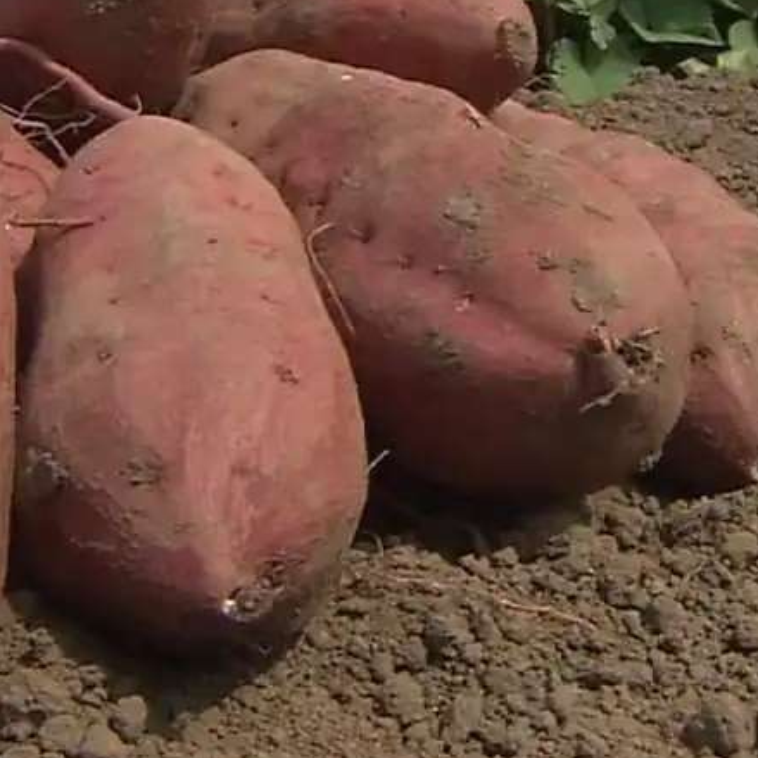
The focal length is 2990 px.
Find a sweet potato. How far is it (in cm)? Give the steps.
Position in the image: (180, 397)
Edge pixels: (149, 118), (211, 646)
Size in pixels = sqrt((211 - 149)^2 + (646 - 118)^2) = 532 px
Physical size: about 14.0 cm
Distance from the camera = focal length * physical size / size in pixels = 2990 * 14.0 / 532 = 78.7 cm
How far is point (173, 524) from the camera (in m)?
0.758
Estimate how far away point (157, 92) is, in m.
0.935
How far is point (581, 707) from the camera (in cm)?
79.1
